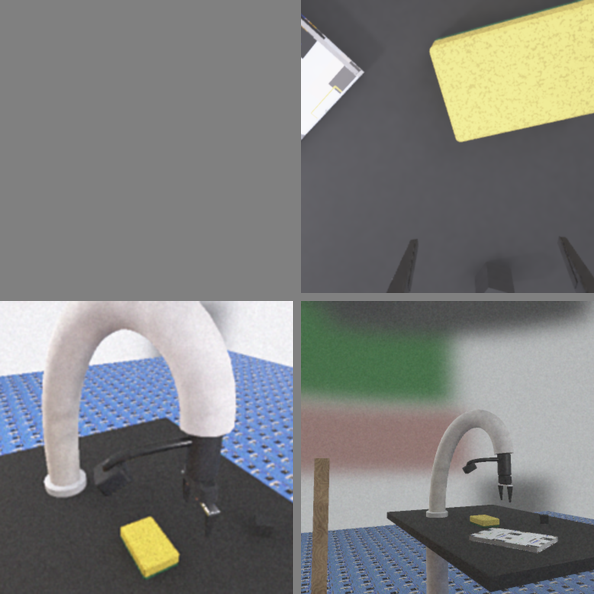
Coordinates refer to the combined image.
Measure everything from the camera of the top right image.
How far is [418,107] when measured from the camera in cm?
19.9

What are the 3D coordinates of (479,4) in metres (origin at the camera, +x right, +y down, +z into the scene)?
(0.019, -0.084, 0.163)

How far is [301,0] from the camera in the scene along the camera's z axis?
16.8 centimetres

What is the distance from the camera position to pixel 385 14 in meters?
0.169

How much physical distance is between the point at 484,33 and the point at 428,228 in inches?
7.24

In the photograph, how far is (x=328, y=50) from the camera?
0.560 feet

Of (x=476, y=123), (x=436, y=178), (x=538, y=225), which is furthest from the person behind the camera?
(x=538, y=225)

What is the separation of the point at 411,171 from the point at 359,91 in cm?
7.5

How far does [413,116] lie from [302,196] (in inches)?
5.12

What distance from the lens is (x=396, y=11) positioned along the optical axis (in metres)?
0.168

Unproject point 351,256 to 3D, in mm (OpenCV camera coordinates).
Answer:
(-98, 112, 288)

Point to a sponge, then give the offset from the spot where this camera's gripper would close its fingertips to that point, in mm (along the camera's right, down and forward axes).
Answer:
(525, 69), offset (23, -95, 6)

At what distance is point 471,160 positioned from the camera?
0.220 metres

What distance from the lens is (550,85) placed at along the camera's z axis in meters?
0.158

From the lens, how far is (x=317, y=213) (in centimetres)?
25.9

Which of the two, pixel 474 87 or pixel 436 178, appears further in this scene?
pixel 436 178

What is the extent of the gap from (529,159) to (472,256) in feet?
0.414

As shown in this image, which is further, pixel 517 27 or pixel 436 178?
pixel 436 178
